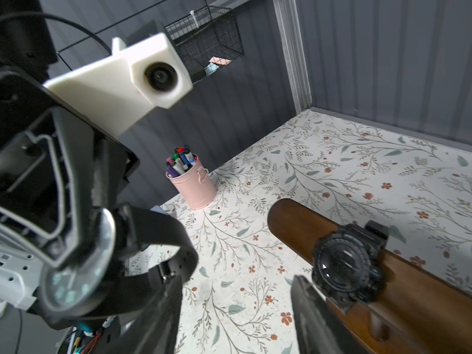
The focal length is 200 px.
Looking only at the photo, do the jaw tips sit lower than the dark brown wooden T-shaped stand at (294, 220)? Yes.
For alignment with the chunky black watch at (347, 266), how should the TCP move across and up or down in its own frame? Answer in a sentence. It's 3.5 inches right and 2.0 inches down.
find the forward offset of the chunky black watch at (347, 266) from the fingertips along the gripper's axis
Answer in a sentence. That'd be 2.1 inches.
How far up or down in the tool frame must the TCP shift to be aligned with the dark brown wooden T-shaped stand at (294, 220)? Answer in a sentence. Go 2.3 inches down.
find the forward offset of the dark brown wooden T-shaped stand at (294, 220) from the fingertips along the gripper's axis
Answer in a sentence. That'd be 4.7 inches.
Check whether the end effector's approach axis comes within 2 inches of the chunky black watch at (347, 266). no
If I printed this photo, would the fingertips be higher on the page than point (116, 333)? Yes.
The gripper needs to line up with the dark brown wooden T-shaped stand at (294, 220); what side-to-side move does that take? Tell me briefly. Maybe 2.5 inches right.
